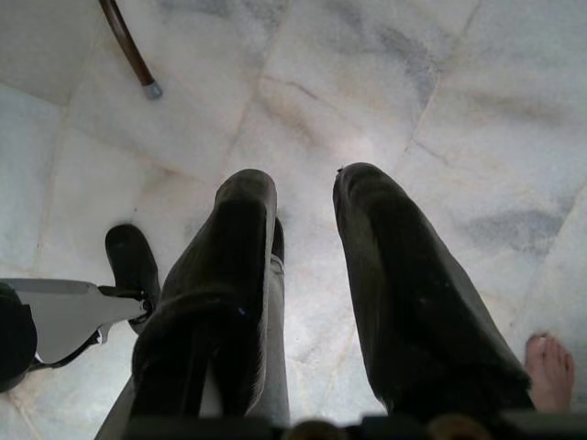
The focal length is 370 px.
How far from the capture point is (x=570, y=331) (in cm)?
69.2

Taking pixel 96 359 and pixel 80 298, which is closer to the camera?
pixel 80 298

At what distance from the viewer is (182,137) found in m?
0.63

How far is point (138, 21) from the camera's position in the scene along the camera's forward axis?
0.62 m

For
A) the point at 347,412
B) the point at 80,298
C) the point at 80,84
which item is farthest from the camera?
the point at 347,412

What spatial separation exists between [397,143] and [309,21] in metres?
0.26

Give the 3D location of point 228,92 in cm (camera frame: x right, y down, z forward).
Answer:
(-10.9, -21.0, 63.1)

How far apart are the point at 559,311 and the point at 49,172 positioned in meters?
0.95

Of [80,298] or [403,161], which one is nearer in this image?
[80,298]

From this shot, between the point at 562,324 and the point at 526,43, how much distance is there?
52.5cm

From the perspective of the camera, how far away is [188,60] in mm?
628

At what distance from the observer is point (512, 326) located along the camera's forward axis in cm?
68.6

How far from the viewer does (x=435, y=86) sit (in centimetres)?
64.9

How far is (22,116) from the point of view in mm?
619

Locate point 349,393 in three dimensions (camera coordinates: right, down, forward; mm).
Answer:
(106, 331, 676)

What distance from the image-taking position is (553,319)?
689mm

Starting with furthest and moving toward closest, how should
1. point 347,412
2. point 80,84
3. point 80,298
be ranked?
point 347,412
point 80,84
point 80,298

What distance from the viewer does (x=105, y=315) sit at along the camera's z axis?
1.406 feet

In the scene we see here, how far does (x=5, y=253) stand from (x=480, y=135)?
859 mm

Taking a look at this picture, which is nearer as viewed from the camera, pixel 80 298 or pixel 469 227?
pixel 80 298

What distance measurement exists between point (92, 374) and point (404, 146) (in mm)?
689

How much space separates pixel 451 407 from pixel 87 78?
28.43 inches

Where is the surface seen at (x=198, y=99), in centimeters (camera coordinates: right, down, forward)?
(-16.1, -19.7, 62.9)
